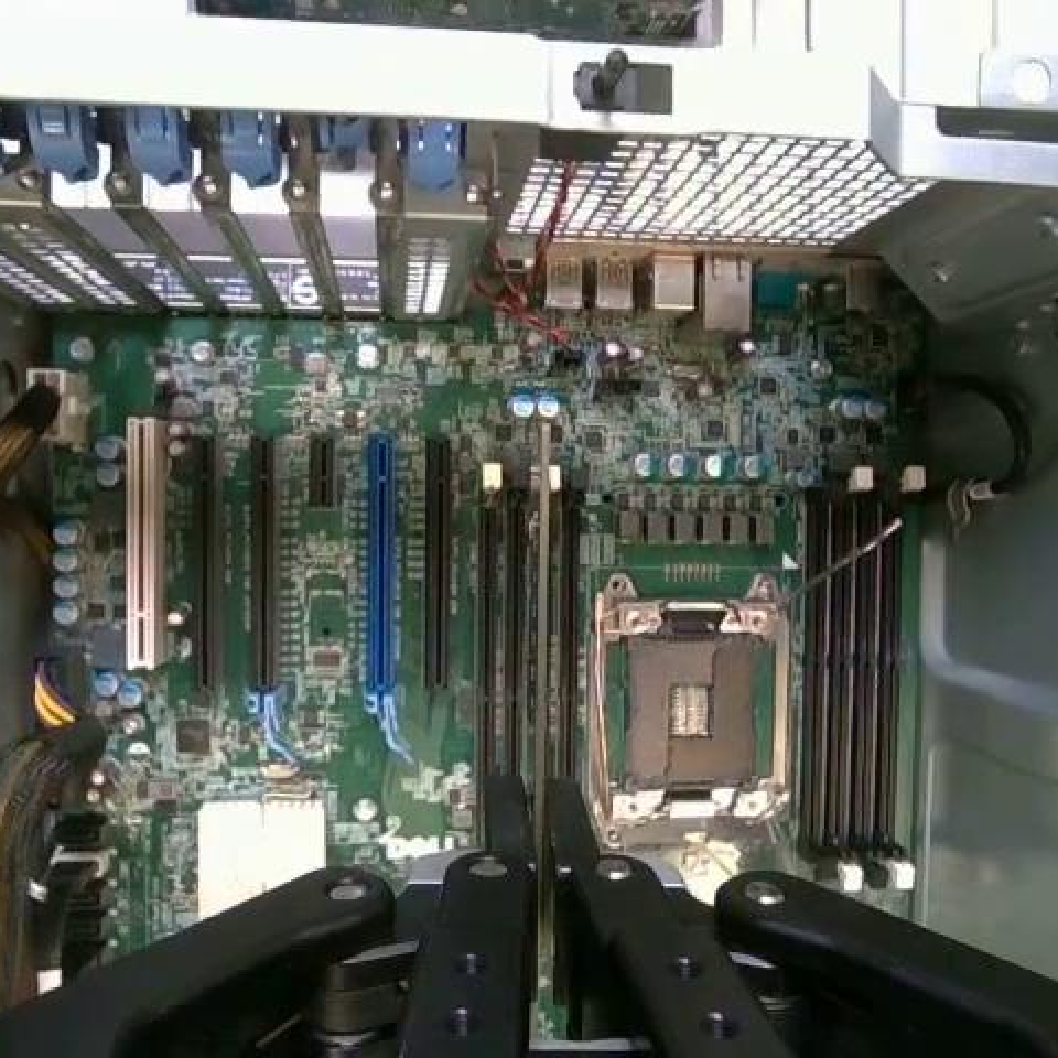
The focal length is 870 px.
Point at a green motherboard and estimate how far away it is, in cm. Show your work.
Location: (303, 728)
Endpoints: (56, 637), (793, 589)
Size in pixels = √((793 − 56)² + (637 − 589)²) = 739 px
Real size ≈ 27.0 cm
Distance from the camera = focal length × real size ÷ size in pixels = 870 × 27.0 ÷ 739 = 31.8 cm
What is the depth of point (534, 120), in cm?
16.6
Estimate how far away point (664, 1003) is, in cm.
7.7
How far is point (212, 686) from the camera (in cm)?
30.1
